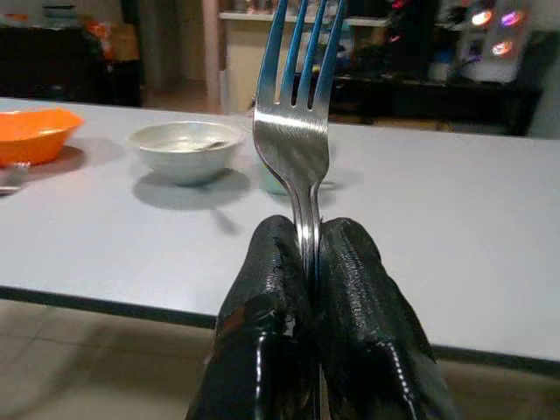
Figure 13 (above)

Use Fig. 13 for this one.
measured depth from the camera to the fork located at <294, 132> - 11 cm
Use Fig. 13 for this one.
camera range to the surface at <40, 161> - 53 cm
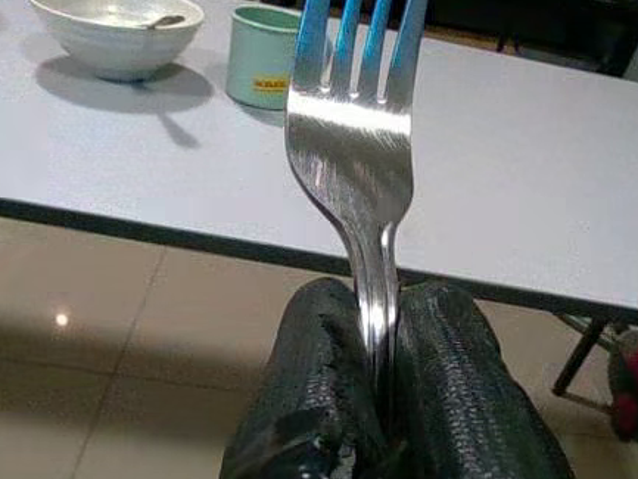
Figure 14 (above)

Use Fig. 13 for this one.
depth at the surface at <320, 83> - 11 cm
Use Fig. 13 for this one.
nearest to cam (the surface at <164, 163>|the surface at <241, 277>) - The surface at <241, 277>
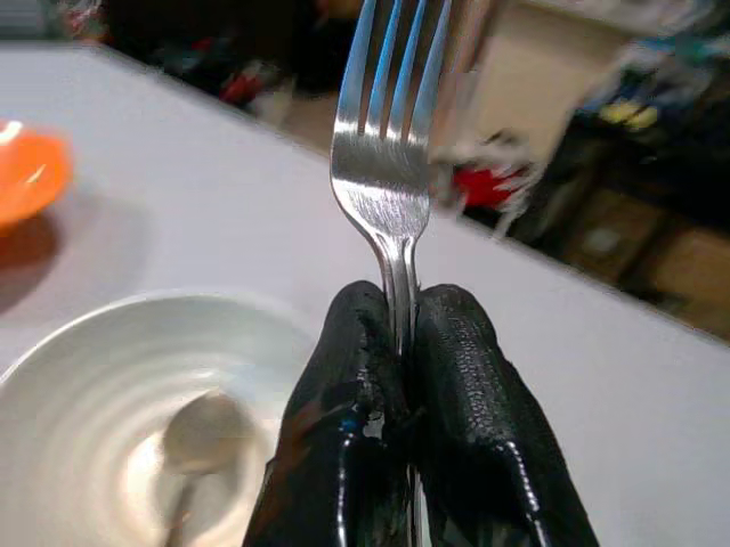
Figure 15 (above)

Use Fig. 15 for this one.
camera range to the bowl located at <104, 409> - 23 cm
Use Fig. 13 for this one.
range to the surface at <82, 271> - 31 cm
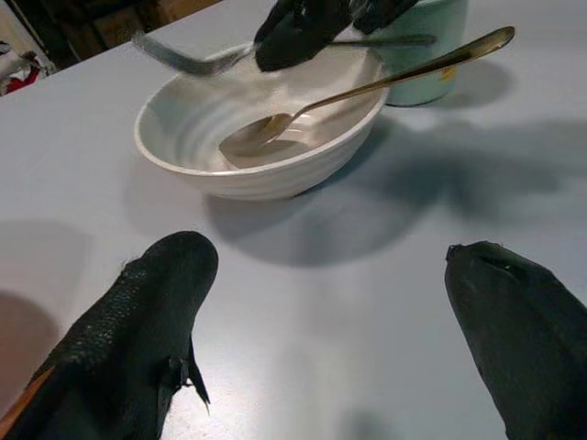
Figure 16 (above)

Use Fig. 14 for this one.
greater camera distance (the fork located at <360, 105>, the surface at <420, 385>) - The fork located at <360, 105>
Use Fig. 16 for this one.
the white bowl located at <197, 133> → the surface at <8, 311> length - 18 cm
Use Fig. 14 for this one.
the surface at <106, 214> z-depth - 37 cm
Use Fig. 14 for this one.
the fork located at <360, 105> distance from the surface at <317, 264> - 26 cm
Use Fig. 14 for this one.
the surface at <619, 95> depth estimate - 89 cm
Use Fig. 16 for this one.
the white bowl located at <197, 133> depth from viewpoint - 28 cm
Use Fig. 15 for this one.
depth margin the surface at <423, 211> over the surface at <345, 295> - 3 cm
